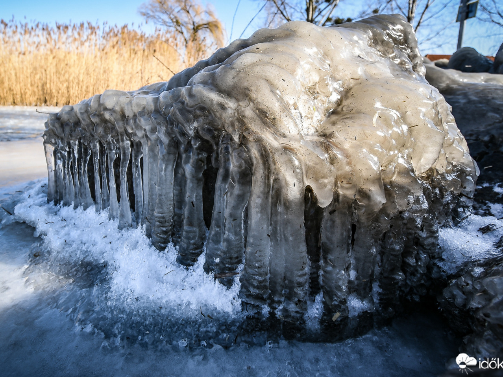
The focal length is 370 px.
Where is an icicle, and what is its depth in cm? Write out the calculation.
Location: (257, 231)
Edge pixels: (253, 310), (261, 144)
Size in pixels = sqrt((261 - 253)^2 + (310 - 144)^2) = 166 px
True size: about 34.2 cm
Depth = focal length * true size / size in pixels = 370 * 34.2 / 166 = 76.2 cm
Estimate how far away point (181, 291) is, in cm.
86.3
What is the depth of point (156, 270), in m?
0.941
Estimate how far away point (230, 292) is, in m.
0.832
